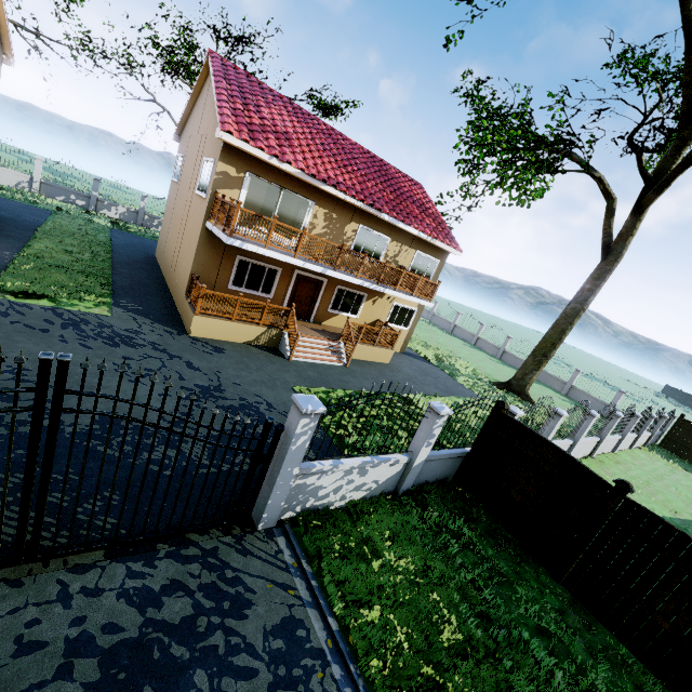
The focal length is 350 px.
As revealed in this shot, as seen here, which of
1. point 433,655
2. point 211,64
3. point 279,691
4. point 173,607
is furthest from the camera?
point 211,64

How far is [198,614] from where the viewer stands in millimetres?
4445

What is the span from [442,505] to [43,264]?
52.2ft

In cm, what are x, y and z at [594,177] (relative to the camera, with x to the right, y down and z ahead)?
(1373, -930, 1914)

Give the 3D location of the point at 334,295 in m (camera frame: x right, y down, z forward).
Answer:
(-0.56, -2.48, 17.06)

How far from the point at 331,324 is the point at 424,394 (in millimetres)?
5763

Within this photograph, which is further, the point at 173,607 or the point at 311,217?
the point at 311,217

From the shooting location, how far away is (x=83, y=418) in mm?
6820

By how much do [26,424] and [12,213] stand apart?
18329mm

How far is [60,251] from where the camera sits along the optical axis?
15.2m

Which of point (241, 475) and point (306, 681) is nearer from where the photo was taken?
point (306, 681)

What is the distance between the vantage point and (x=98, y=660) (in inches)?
146

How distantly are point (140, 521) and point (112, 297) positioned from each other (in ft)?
33.6

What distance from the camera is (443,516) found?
7.68m

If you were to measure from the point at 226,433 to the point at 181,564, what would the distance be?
197cm

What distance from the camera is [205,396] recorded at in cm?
912

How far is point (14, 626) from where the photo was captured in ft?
12.1

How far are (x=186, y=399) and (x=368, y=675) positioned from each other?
6.67 meters

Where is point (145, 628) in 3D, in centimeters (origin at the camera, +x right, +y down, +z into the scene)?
(-238, 335, 411)

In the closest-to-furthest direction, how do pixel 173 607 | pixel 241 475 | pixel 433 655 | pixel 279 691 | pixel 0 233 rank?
pixel 279 691
pixel 173 607
pixel 433 655
pixel 241 475
pixel 0 233

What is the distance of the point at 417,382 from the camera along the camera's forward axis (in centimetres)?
1717

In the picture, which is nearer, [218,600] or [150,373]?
[218,600]

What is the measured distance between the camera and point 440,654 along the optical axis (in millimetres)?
4980
